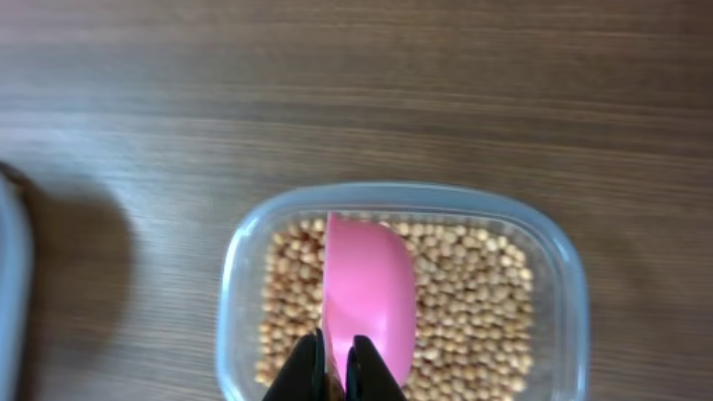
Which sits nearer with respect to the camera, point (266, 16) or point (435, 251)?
point (435, 251)

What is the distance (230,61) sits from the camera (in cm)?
30.0

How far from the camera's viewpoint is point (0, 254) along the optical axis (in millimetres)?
273

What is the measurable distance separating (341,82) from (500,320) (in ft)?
0.557

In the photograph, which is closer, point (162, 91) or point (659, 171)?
point (659, 171)

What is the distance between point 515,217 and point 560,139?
0.099 meters

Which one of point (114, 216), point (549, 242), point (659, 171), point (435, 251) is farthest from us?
point (114, 216)

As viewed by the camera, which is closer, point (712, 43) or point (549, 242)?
point (549, 242)

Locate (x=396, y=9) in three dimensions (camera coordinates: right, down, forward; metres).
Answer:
(0.026, -0.125, 0.292)

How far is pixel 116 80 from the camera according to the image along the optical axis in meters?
0.307

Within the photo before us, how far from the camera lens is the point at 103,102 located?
1.002 feet

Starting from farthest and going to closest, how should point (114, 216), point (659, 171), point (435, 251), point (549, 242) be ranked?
point (114, 216), point (659, 171), point (435, 251), point (549, 242)

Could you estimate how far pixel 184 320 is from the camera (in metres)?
0.282

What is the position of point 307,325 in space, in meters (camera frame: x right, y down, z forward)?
(-0.025, 0.063, 0.228)

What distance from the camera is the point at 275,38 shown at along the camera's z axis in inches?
11.75

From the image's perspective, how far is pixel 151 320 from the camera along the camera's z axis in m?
0.284

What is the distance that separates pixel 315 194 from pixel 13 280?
0.219 m

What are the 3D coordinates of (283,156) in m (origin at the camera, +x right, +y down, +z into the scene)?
(-0.047, -0.028, 0.288)

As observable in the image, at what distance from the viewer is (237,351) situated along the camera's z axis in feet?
0.687

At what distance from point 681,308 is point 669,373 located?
36mm

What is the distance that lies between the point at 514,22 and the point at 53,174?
324 millimetres

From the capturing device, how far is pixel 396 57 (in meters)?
0.288

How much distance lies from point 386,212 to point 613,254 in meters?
0.142
